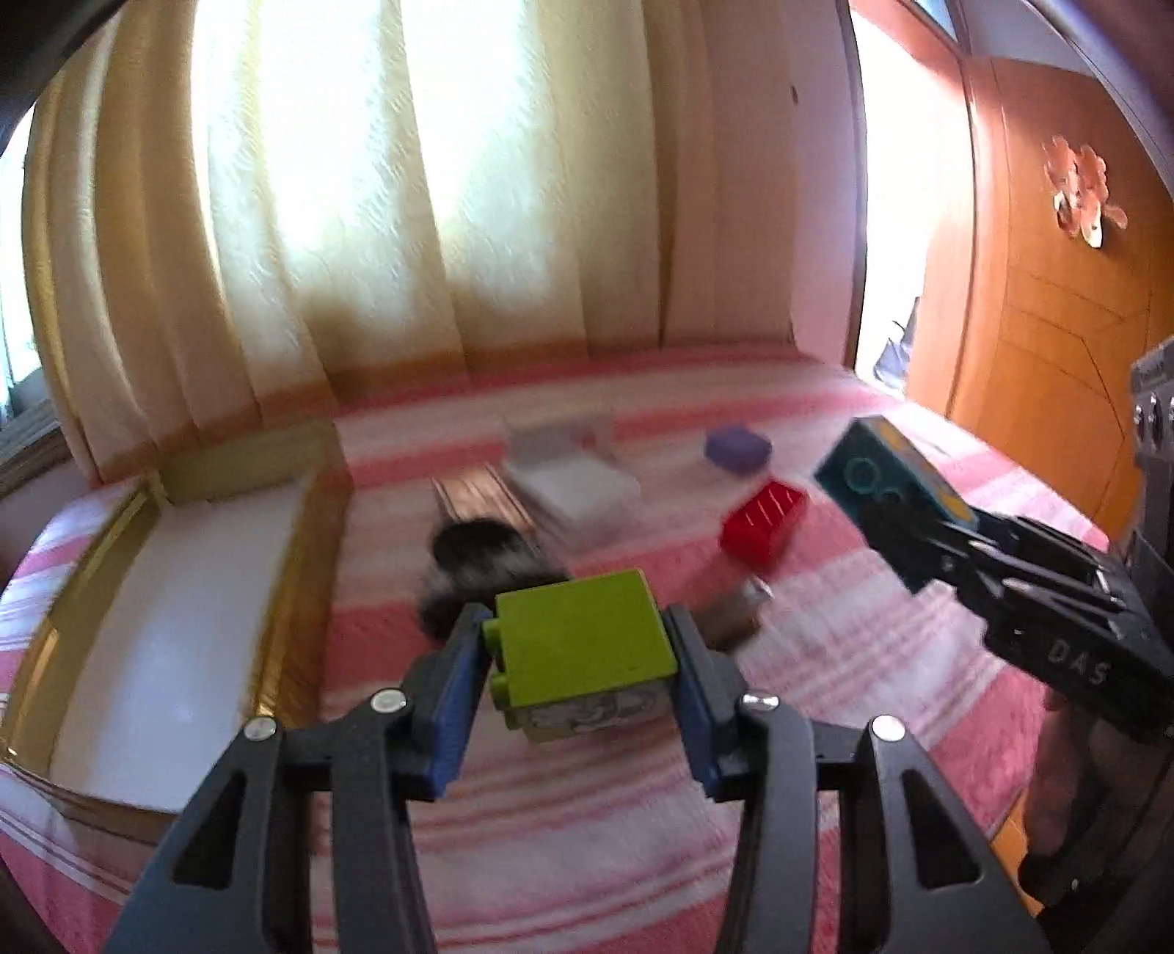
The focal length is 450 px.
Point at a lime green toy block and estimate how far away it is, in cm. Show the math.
Position in the image: (585, 657)
Edge pixels: (494, 673), (668, 638)
Size in pixels = √((668 - 494)² + (673 - 638)²) = 177 px
True size ≈ 4.1 cm
Distance from the camera = focal length · true size / size in pixels = 450 · 4.1 / 177 = 10.4 cm
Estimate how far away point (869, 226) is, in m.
0.640
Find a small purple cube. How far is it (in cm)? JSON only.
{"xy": [735, 448], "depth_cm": 30.6}
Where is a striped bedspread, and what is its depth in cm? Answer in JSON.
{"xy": [588, 842], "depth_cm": 11.8}
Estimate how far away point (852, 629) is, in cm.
18.7
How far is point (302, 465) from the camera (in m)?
0.307
